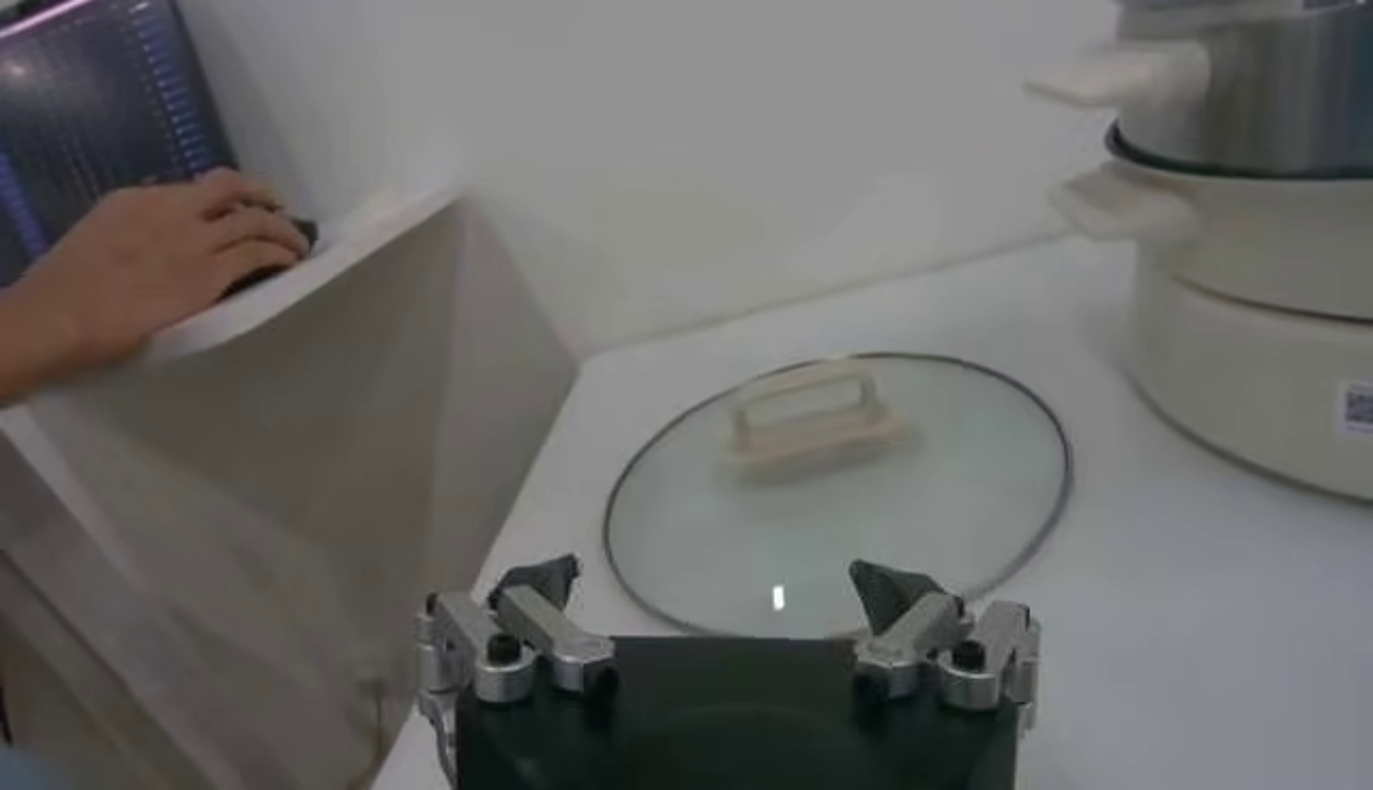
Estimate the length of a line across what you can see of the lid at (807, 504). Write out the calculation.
True size ≈ 27.0 cm
Edge pixels: (610, 561), (1062, 431)
Apparent size = √((1062 - 610)² + (561 - 431)²) = 470 px
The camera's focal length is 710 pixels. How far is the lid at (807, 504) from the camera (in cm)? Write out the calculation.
Depth = focal length × true size / apparent size = 710 × 27.0 / 470 = 40.8 cm
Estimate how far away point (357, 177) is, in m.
0.673
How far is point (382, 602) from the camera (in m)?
0.937
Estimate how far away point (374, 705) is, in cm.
104.4
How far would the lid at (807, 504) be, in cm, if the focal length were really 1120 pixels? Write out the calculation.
Depth = focal length × true size / apparent size = 1120 × 27.0 / 470 = 64.3 cm
